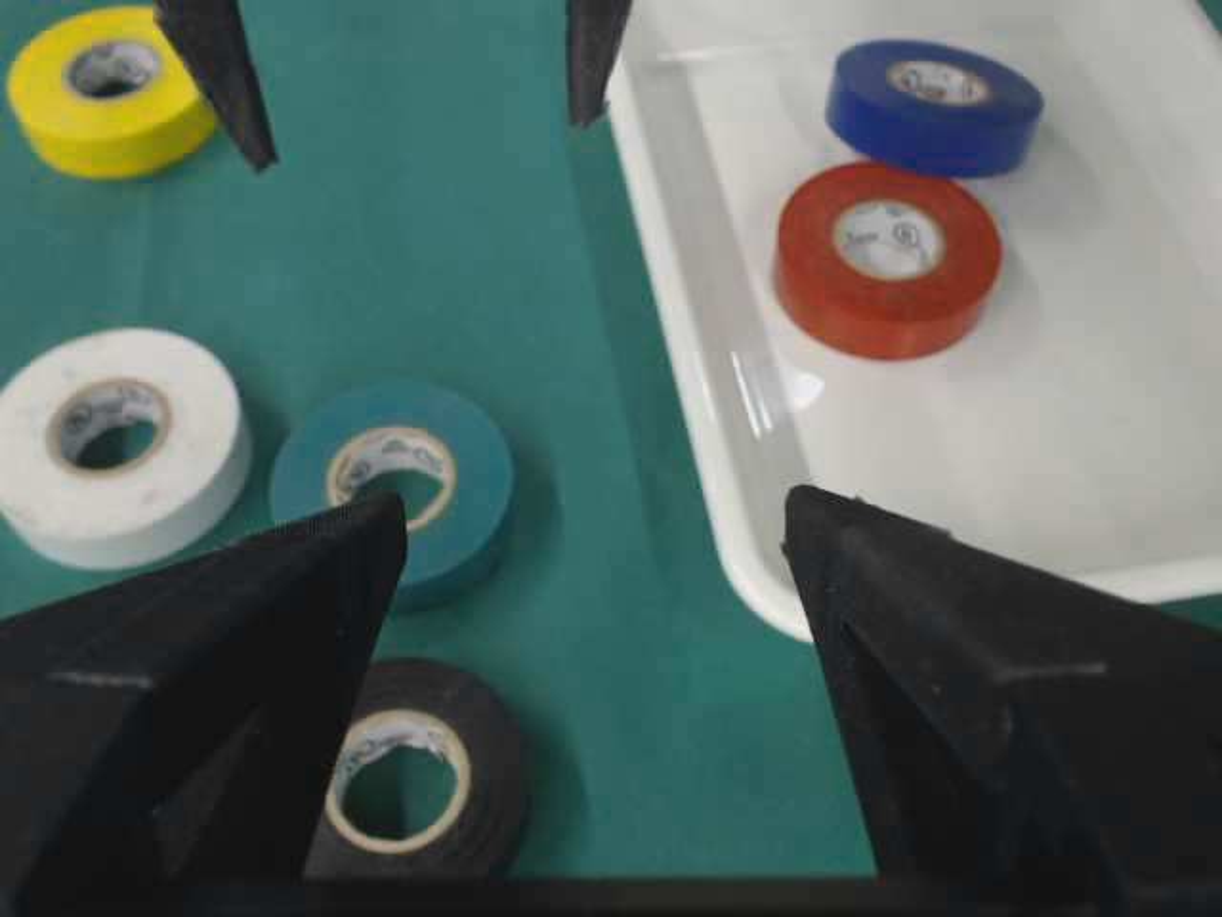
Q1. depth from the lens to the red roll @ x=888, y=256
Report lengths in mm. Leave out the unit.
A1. 420

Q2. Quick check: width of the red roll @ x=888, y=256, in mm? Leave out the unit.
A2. 70

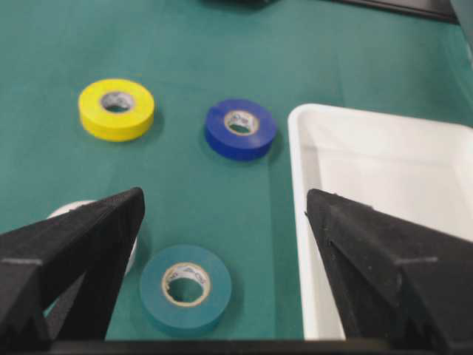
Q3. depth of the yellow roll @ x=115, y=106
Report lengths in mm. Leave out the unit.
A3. 496

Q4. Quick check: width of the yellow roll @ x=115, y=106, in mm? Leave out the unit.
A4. 72

